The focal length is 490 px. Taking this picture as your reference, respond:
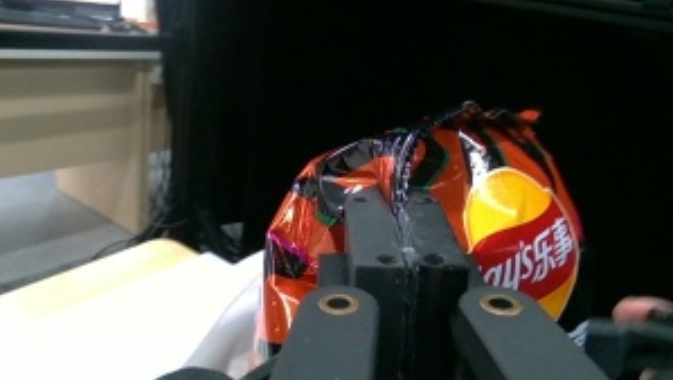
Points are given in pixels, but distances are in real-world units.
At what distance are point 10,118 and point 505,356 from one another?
169.7 cm

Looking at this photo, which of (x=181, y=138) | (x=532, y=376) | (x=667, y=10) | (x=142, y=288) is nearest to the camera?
(x=532, y=376)

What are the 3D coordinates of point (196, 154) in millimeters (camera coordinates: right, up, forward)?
(-428, 109, 1505)

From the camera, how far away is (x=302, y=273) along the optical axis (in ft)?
0.495

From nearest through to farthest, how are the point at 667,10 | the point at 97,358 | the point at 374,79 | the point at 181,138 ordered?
the point at 97,358 → the point at 667,10 → the point at 374,79 → the point at 181,138

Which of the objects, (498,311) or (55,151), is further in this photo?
(55,151)

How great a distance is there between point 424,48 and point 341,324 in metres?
1.144

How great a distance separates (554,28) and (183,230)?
1235 mm

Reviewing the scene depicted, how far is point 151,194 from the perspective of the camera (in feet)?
6.167

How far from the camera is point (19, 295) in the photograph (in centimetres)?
46.7

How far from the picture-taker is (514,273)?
142 mm

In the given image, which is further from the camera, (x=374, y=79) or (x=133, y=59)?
(x=133, y=59)

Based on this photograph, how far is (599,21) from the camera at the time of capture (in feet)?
2.968

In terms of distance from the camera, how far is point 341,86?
128.5cm

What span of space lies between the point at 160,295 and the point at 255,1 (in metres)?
1.086

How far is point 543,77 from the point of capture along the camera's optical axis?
1022 mm

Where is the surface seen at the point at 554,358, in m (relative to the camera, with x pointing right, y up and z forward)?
(0.029, -0.022, 0.063)

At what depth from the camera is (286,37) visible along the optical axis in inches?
52.88

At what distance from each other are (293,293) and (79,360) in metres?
0.318

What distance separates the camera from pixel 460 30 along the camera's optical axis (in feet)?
3.575

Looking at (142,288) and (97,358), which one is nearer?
(97,358)

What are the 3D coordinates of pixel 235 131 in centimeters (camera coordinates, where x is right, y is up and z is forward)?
(-31.0, 17.8, 151.0)

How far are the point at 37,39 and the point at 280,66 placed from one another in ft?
1.906
